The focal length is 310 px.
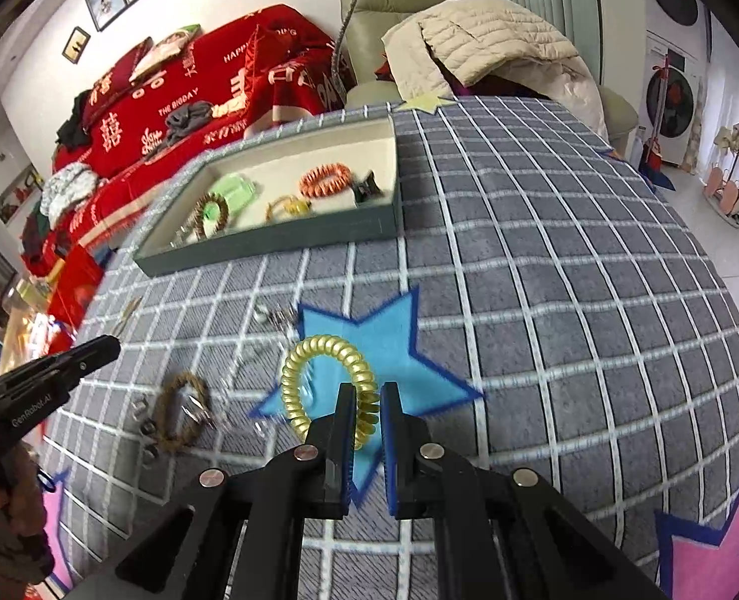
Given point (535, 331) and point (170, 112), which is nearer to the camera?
point (535, 331)

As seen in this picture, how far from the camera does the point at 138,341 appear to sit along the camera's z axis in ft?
0.77

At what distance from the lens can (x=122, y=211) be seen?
1131 mm

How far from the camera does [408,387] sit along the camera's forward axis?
0.17 meters

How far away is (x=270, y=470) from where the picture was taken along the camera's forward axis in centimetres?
6.6

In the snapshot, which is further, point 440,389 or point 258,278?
point 258,278

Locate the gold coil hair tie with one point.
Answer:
[330,382]

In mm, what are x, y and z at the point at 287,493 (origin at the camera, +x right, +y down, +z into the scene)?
(-19, 44, 59)

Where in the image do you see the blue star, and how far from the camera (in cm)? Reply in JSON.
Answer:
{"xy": [403, 344], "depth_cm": 18.3}

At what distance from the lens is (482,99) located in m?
0.43

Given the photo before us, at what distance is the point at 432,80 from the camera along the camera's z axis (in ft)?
1.91

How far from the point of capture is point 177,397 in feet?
0.62

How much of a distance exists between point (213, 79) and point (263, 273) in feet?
5.52

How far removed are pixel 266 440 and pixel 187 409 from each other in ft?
0.23

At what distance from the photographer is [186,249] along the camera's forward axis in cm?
25.5

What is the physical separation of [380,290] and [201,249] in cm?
17.5

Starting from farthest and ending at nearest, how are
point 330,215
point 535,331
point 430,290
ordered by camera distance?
point 330,215, point 430,290, point 535,331

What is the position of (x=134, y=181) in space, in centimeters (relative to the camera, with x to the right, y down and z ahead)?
(-112.6, -59.1, 108.1)

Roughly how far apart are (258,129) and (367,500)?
1092mm
